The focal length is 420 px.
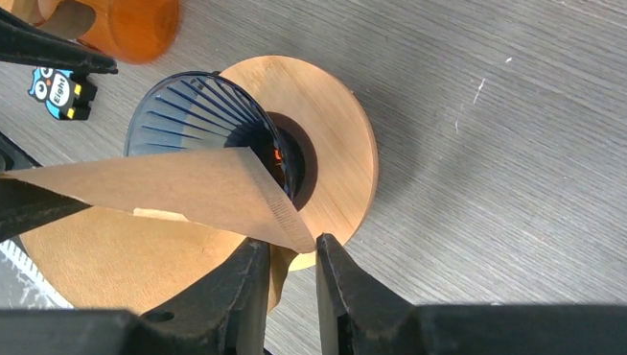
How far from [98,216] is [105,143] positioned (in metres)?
0.257

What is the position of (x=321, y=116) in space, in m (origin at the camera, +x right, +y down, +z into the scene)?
(0.004, -0.031, 0.216)

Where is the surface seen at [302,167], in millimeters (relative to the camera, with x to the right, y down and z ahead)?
(-6, -5, 221)

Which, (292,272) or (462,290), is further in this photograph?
(292,272)

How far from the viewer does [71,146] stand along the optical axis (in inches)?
16.63

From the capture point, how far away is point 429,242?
0.974ft

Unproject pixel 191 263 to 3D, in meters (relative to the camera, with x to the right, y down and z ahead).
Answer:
(-0.054, 0.038, 0.179)

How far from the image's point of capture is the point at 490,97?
272 millimetres

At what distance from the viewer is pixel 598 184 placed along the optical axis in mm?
256

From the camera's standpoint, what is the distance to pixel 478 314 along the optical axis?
34 mm

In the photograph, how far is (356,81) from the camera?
0.304 metres

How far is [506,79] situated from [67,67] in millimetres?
245

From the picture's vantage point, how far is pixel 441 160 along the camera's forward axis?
0.288 m

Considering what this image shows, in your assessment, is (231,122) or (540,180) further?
(540,180)

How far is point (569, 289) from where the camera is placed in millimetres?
267

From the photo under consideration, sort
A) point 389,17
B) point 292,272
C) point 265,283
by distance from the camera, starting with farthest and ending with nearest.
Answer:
1. point 292,272
2. point 389,17
3. point 265,283

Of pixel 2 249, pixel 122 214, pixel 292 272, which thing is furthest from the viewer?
pixel 2 249

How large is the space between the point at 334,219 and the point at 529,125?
5.71 inches

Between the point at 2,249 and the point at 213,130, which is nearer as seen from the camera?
the point at 213,130

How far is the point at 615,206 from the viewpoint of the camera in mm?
253

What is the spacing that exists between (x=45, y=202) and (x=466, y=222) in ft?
0.809

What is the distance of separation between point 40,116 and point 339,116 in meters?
0.380

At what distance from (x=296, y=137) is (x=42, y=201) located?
0.121m
